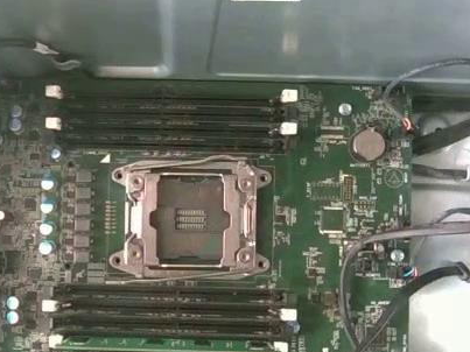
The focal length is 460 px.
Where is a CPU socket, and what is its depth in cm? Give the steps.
Pixel: (189, 208)
Edge pixels: (125, 217), (255, 217)
Size in the image = 255 - 125 = 130 px
True size ≈ 8.5 cm
Depth = focal length · true size / size in the image = 460 · 8.5 / 130 = 30.1 cm
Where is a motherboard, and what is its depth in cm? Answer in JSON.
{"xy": [161, 229], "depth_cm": 30.0}
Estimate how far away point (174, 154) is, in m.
0.303
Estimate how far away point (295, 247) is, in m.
0.301
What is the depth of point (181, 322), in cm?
29.9
